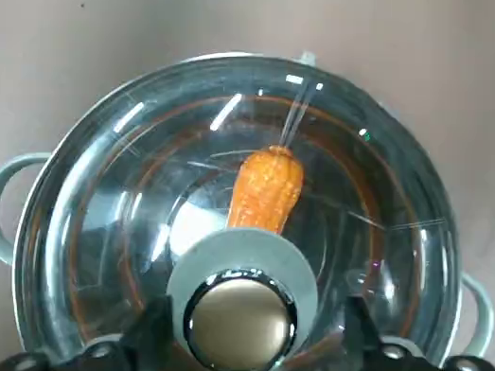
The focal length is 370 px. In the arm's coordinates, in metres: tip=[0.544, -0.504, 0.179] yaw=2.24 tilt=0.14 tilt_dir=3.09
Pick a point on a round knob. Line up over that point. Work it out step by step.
Round knob: at (238, 323)
Going straight down, the gripper lands at: (260, 309)
Gap right in the image ≈ -0.008 m
Gap up in the image ≈ 0.001 m
Image right, in the arm's axes = (cos(yaw), sin(yaw)) = (cos(2.24), sin(2.24)) = (-0.620, 0.784)
Image up, in the arm's axes = (-sin(yaw), cos(yaw)) = (-0.784, -0.620)
Move = gap right × image right + gap up × image up = -0.008 × (-0.620, 0.784) + 0.001 × (-0.784, -0.620) = (0.004, -0.007) m
New position = tip + move = (0.544, -0.504) + (0.004, -0.007) = (0.548, -0.511) m
Distance to move = √(0.004² + (-0.007)²) = 0.008 m
Lined up before the move (within 0.02 m)? 0.008 < 0.02, so yes
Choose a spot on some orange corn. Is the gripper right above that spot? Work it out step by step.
Orange corn: at (264, 190)
Going straight down, the gripper lands at: (260, 309)
Gap right in the image ≈ 0.006 m
Gap up in the image ≈ 0.049 m
Image right, in the arm's axes = (cos(yaw), sin(yaw)) = (cos(2.24), sin(2.24)) = (-0.620, 0.784)
Image up, in the arm's axes = (-sin(yaw), cos(yaw)) = (-0.784, -0.620)
Move = gap right × image right + gap up × image up = 0.006 × (-0.620, 0.784) + 0.049 × (-0.784, -0.620) = (-0.042, -0.026) m
New position = tip + move = (0.544, -0.504) + (-0.042, -0.026) = (0.502, -0.530) m
Distance to move = √((-0.042)² + (-0.026)²) = 0.049 m
Lined up (within 0.02 m)? 0.049 ≥ 0.02, so no
